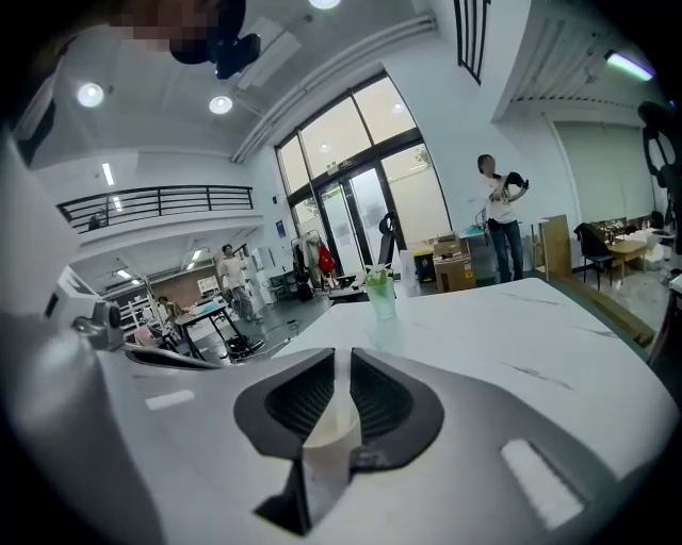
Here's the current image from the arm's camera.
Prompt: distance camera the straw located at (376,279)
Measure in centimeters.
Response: around 43.3 cm

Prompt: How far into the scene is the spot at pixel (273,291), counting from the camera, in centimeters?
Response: around 401.6 cm

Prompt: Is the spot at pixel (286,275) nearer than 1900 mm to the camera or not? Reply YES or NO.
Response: NO

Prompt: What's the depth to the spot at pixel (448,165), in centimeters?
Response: around 179.8 cm

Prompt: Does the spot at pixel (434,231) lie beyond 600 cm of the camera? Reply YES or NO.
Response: NO

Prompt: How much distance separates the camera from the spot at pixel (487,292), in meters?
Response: around 0.350 m

